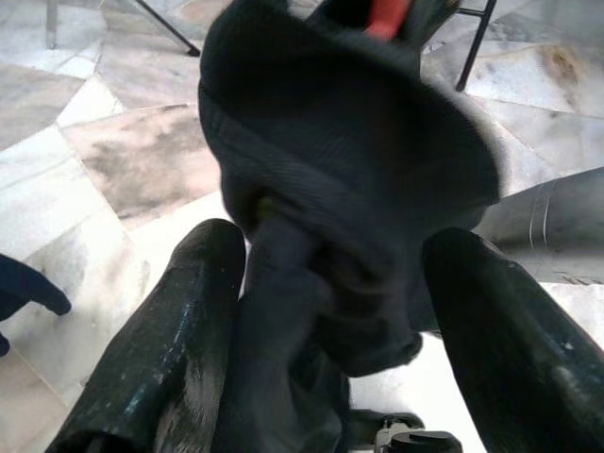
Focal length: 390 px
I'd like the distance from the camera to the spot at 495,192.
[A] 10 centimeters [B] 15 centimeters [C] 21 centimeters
A
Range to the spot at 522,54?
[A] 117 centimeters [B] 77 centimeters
A
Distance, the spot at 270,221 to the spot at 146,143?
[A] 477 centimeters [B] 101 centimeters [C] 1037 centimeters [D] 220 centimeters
B
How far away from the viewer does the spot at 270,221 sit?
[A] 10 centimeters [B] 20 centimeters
A
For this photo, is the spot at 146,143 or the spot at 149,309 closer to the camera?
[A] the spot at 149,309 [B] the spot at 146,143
A
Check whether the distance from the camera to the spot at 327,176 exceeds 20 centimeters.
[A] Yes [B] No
B
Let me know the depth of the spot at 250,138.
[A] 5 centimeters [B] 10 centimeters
B
